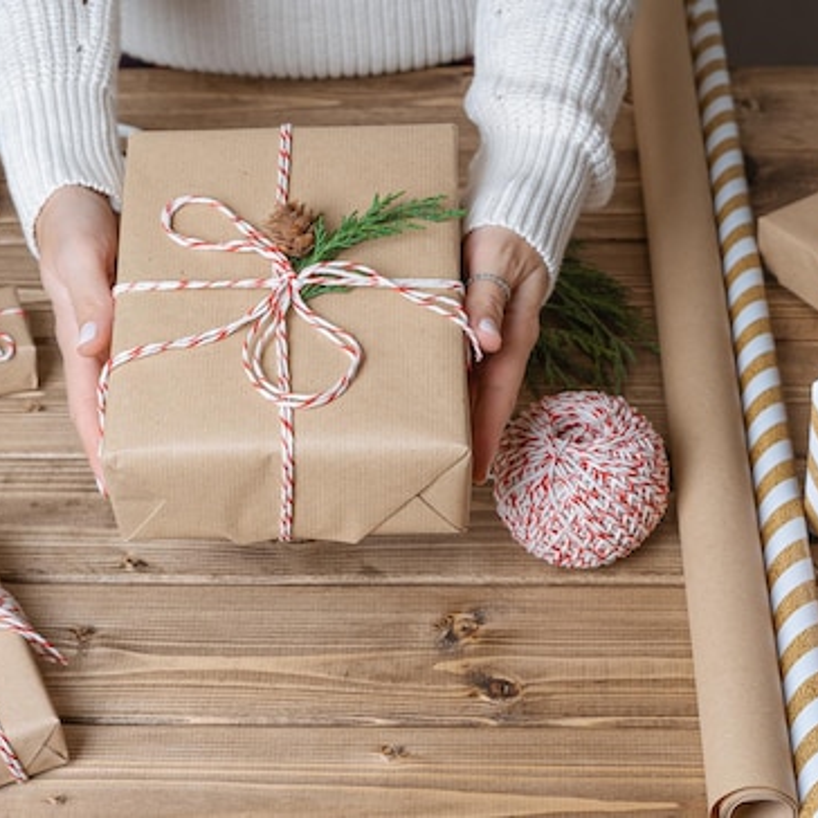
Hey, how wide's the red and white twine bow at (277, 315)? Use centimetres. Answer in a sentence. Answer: Edge to edge, the red and white twine bow at (277, 315) spans 19.7 centimetres.
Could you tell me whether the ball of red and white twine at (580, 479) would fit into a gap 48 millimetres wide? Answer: No
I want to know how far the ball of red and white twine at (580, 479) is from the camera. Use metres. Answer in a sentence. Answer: The ball of red and white twine at (580, 479) sits 1.415 metres from the camera.
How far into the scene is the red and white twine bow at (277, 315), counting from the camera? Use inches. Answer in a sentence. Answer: Measured from the camera, the red and white twine bow at (277, 315) is 53.0 inches away.
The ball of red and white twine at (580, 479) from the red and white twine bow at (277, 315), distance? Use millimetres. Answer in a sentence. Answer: Going straight from the ball of red and white twine at (580, 479) to the red and white twine bow at (277, 315) covers 205 millimetres.
